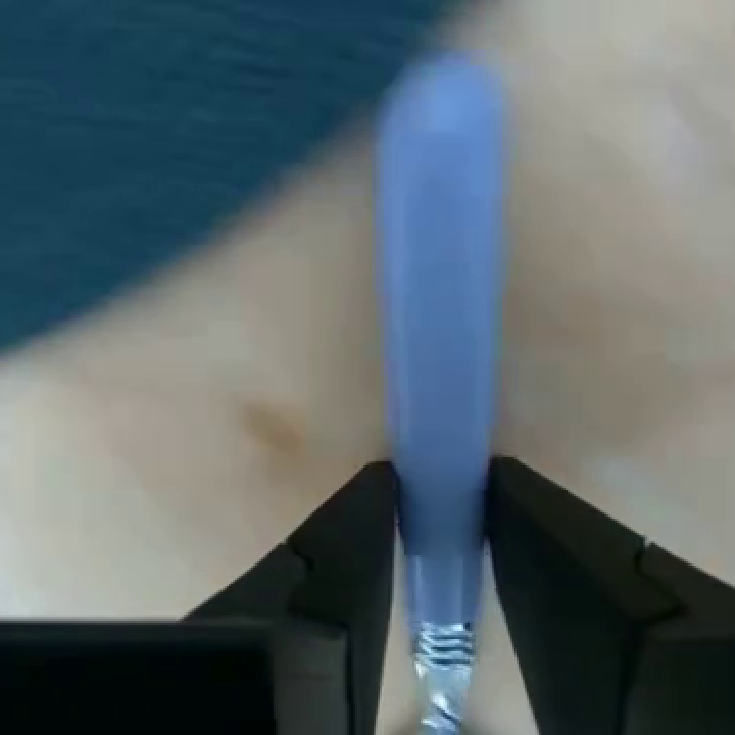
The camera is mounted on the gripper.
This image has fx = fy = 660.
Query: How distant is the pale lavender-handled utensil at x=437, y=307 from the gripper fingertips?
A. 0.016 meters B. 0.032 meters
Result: B
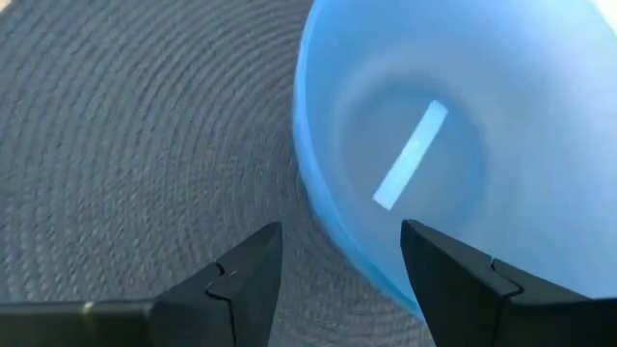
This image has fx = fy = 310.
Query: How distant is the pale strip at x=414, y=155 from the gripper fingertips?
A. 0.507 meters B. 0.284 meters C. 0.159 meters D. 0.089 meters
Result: D
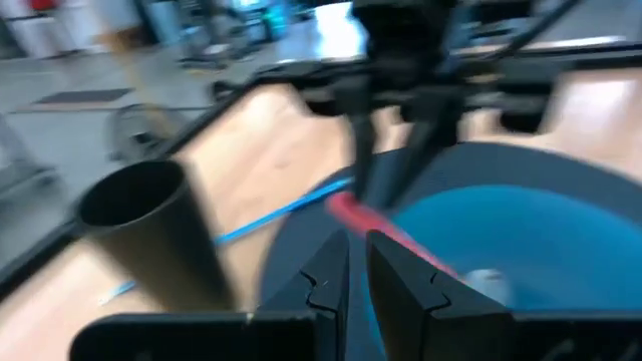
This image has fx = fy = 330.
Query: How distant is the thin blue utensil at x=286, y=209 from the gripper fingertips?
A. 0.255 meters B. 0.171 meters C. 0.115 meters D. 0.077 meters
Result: A
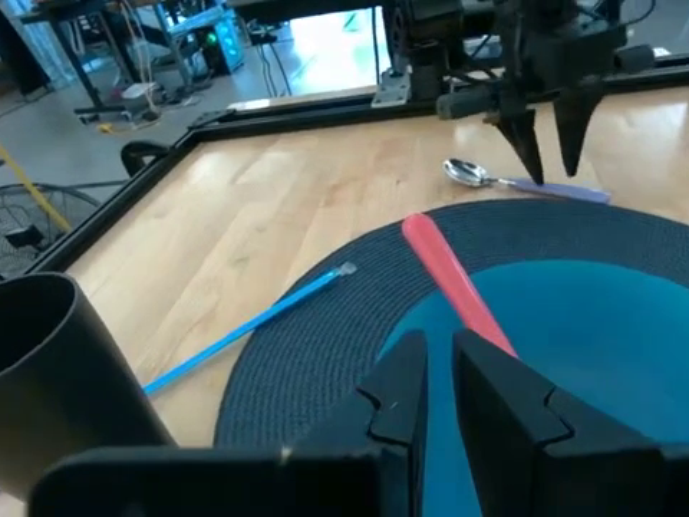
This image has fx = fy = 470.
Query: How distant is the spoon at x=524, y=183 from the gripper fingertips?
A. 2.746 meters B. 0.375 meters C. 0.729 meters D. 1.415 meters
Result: B
